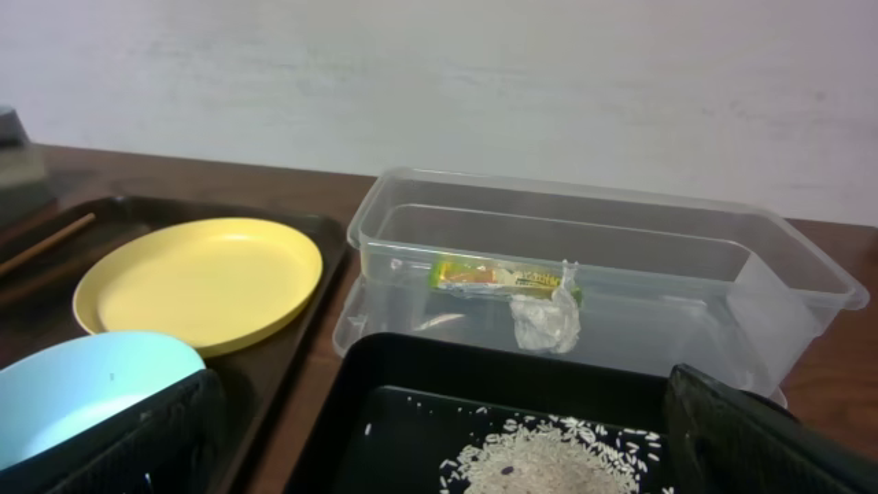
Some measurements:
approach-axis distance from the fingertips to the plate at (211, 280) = 26 cm
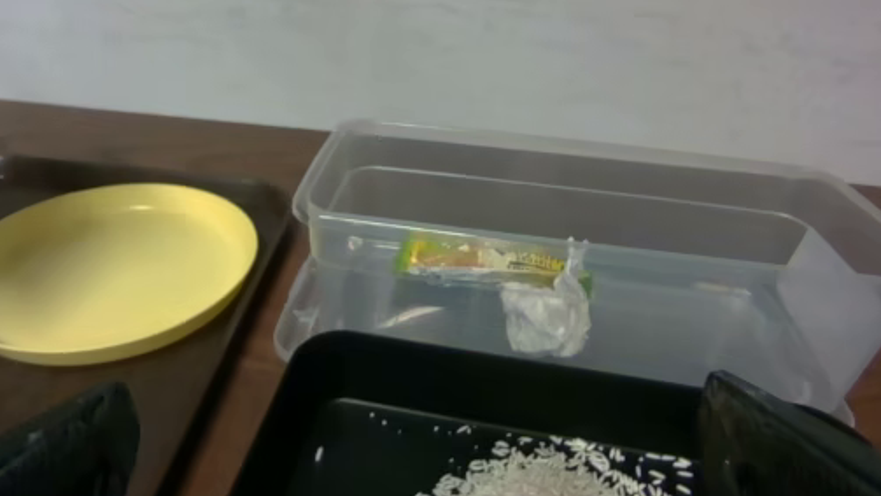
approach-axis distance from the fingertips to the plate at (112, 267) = 26 cm
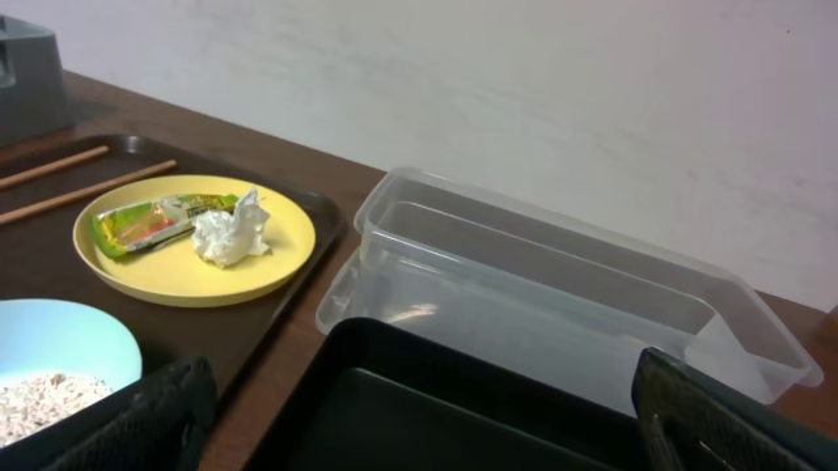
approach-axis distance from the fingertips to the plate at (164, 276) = 21 cm
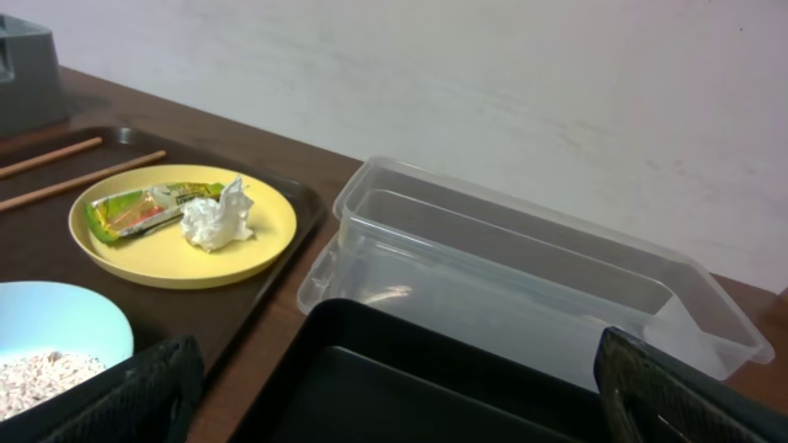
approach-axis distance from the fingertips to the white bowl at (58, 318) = 11 cm
